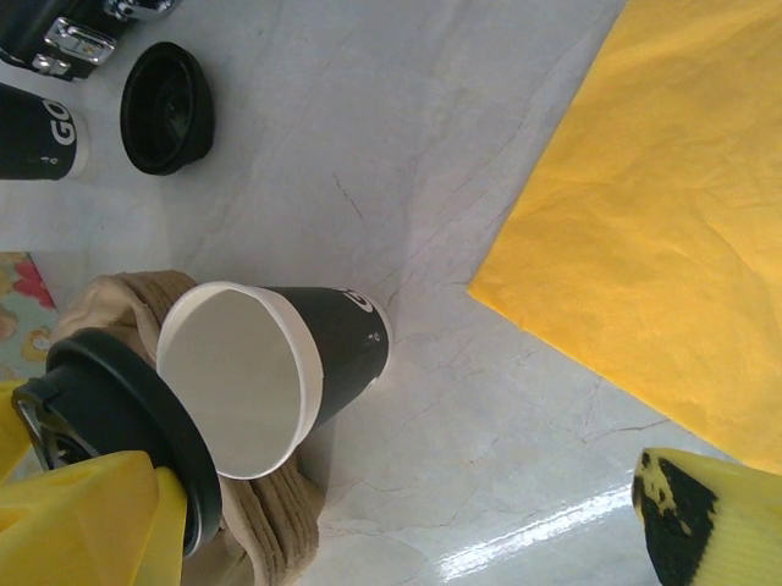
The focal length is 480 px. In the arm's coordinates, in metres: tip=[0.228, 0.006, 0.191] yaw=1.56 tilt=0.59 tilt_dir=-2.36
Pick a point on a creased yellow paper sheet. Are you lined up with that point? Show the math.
Creased yellow paper sheet: pixel (660, 195)
Going straight down, the gripper lands at: (536, 341)
Offset right in the picture ≈ 0.056 m
Offset up in the picture ≈ 0.072 m
Picture right, in the arm's axes = (cos(yaw), sin(yaw)) = (cos(1.56), sin(1.56)) = (0.011, 1.000)
Picture up, in the arm's axes = (-sin(yaw), cos(yaw)) = (-1.000, 0.011)
Move = offset right × picture right + offset up × picture up = 0.056 × (0.011, 1.000) + 0.072 × (-1.000, 0.011) = (-0.071, 0.057) m
Target = tip + move = (0.228, 0.006) + (-0.071, 0.057) = (0.157, 0.063) m
Length of the move = √((-0.071)² + 0.057²) = 0.091 m
Lined up (within 0.02 m)? 0.091 ≥ 0.02, so no
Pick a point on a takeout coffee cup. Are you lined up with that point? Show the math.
Takeout coffee cup: pixel (330, 354)
Going straight down, the gripper lands at: (536, 341)
Offset right in the picture ≈ -0.077 m
Offset up in the picture ≈ 0.001 m
Picture right, in the arm's axes = (cos(yaw), sin(yaw)) = (cos(1.56), sin(1.56)) = (0.011, 1.000)
Picture up, in the arm's axes = (-sin(yaw), cos(yaw)) = (-1.000, 0.011)
Move = offset right × picture right + offset up × picture up = -0.077 × (0.011, 1.000) + 0.001 × (-1.000, 0.011) = (-0.002, -0.077) m
Target = tip + move = (0.228, 0.006) + (-0.002, -0.077) = (0.226, -0.071) m
Length of the move = √((-0.002)² + (-0.077)²) = 0.077 m
Lined up (within 0.02 m)? 0.077 ≥ 0.02, so no
